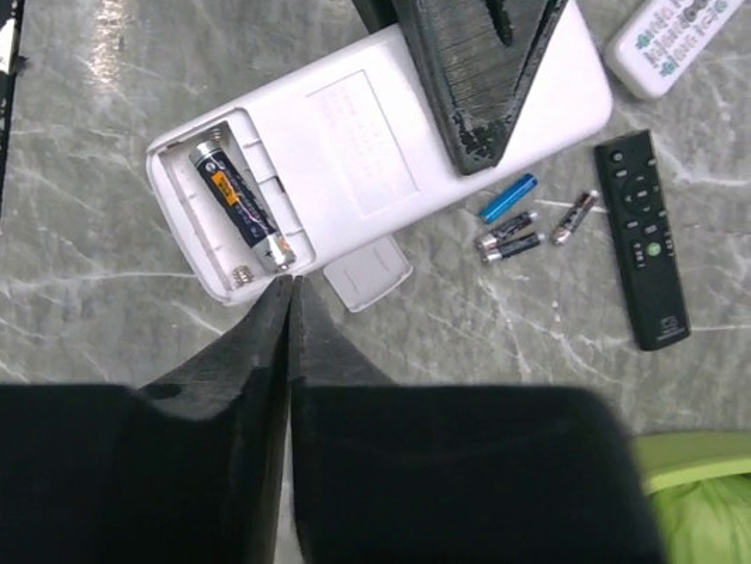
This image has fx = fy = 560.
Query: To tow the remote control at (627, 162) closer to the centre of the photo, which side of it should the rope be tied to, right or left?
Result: left
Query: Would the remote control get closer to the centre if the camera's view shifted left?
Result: no
